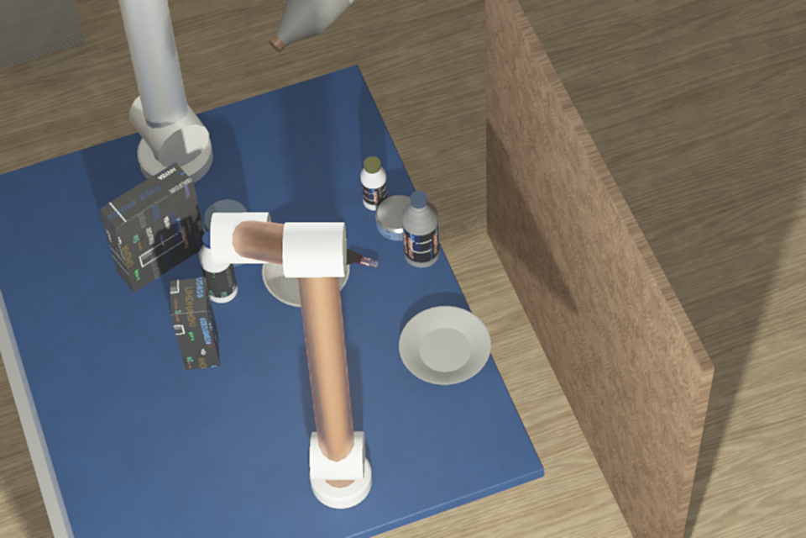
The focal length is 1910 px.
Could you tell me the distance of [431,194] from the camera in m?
4.48

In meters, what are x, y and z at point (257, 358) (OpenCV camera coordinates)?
(-0.258, 0.159, 3.385)

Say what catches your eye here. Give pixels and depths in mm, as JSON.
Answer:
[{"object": "box", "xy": [194, 323], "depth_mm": 3254}]

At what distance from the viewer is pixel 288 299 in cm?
343.4

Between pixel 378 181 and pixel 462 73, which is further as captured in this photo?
pixel 462 73

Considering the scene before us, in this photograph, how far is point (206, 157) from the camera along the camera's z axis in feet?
11.79

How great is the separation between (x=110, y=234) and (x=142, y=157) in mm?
279

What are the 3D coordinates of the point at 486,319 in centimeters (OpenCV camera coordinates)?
(18.8, 11.4, 428.3)

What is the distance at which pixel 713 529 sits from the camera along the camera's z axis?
3.98 metres

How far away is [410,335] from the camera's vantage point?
3382 mm

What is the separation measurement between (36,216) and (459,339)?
84.1 centimetres

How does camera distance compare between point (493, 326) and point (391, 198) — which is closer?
point (391, 198)

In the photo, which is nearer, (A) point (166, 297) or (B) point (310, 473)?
(B) point (310, 473)

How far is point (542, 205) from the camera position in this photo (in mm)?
3825

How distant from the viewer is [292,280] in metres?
3.47

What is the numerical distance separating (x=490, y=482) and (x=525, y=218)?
90.5cm

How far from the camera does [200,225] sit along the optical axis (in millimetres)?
3462

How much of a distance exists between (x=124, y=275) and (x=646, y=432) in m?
1.02
